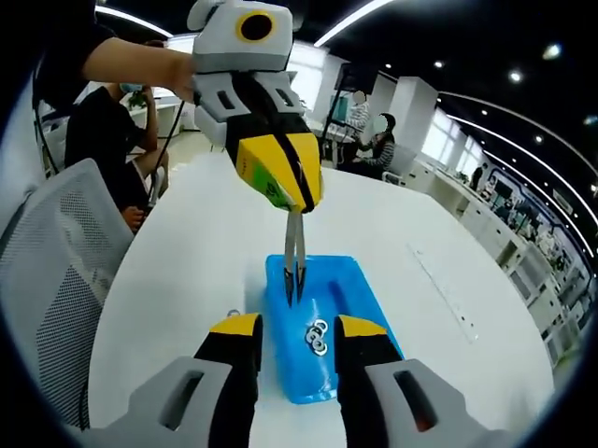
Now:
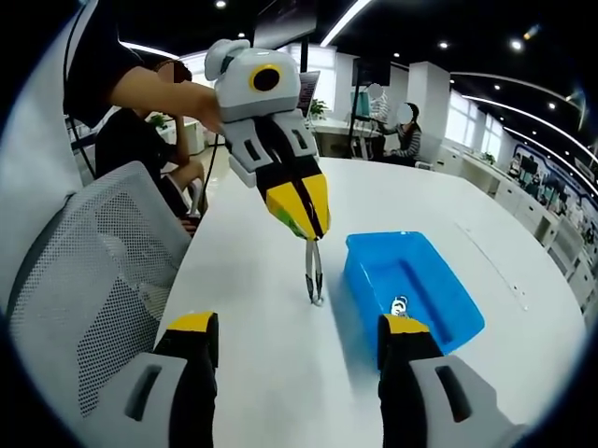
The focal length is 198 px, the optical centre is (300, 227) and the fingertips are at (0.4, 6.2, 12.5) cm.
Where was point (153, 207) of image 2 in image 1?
[101, 205]
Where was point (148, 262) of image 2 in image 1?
[94, 259]
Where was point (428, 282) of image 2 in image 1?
[355, 309]
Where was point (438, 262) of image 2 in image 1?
[366, 291]
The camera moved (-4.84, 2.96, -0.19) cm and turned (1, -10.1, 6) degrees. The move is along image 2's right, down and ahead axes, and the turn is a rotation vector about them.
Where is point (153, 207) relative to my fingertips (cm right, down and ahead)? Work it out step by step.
Same point in image 1: (101, 205)
Lens distortion: too large to triangulate
Depth by eye ≈ 23.4 cm
Right of the camera ≈ -21.9 cm
Down from the camera ≈ -2.9 cm
From the fingertips = (right, down, depth) − fingertips = (-21.9, -2.9, 23.4) − (0.4, 6.2, 12.5) = (-22.3, -9.1, 10.9) cm
Would the fingertips close on that exact spot? no
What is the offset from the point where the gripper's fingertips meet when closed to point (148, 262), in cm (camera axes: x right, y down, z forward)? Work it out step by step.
Same point in image 1: (94, 259)
Lens distortion: too large to triangulate
Depth by eye ≈ 21.7 cm
Right of the camera ≈ -21.8 cm
Down from the camera ≈ 5.1 cm
From the fingertips = (right, down, depth) − fingertips = (-21.8, 5.1, 21.7) − (0.4, 6.2, 12.5) = (-22.2, -1.1, 9.2) cm
Would the fingertips close on that exact spot? no
